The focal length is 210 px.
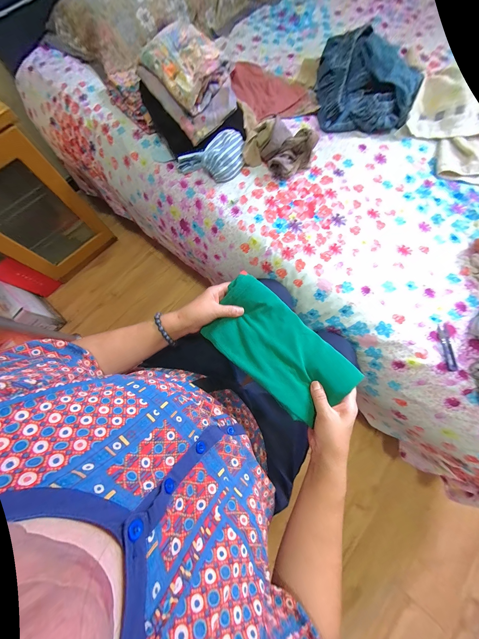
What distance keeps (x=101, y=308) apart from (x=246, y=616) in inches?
44.51

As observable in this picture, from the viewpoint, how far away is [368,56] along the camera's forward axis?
0.561 m

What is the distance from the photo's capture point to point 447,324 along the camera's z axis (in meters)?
0.467

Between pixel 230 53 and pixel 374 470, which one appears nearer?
pixel 230 53

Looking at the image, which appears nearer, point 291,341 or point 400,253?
point 291,341

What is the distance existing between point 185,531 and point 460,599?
1.240 m

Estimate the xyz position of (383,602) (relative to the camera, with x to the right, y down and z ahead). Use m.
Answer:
(0.496, 0.978, 0.722)

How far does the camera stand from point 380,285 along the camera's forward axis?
1.640 ft

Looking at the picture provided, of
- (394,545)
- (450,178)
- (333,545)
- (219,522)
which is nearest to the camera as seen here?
(219,522)

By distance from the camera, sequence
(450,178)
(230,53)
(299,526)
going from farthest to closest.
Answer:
(230,53) → (450,178) → (299,526)

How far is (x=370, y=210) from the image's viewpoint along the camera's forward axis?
1.781 feet

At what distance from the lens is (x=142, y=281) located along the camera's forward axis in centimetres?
104.0

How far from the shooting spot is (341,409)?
323 mm

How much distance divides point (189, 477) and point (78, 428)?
126 millimetres

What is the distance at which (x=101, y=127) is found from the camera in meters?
0.668

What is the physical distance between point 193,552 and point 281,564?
216 mm

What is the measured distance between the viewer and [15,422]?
7.21 inches

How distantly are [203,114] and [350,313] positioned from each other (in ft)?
2.049

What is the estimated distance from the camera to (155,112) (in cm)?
57.3

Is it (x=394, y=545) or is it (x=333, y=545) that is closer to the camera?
(x=333, y=545)

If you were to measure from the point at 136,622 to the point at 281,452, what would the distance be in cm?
31.8

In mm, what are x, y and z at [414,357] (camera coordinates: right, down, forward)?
(390, 85, 464)

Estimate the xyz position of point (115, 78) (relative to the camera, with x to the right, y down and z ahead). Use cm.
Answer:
(-36.1, -70.3, 60.9)
